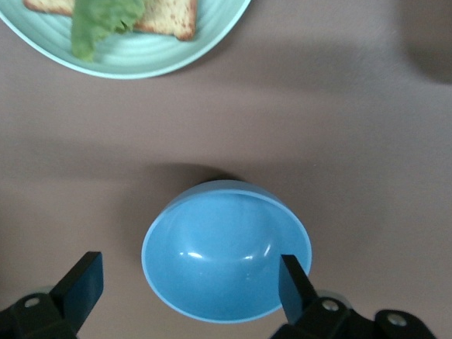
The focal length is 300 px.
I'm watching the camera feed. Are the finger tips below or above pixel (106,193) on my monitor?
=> below
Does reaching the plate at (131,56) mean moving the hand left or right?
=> left
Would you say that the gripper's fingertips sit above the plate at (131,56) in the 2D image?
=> nope
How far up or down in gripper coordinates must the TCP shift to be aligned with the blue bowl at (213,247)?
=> 35 mm down
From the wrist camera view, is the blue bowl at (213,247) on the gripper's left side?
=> nope
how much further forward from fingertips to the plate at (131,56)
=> 70 mm
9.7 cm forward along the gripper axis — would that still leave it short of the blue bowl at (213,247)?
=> yep
